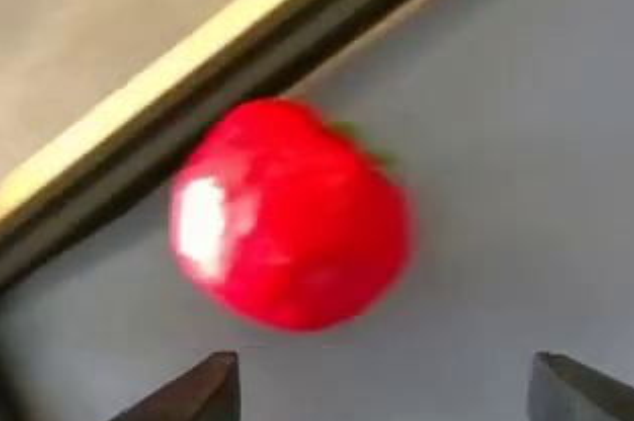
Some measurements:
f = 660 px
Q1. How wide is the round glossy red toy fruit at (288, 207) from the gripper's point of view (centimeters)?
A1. Roughly 6.7 cm

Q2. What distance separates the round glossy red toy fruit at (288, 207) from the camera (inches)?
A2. Roughly 6.9 in

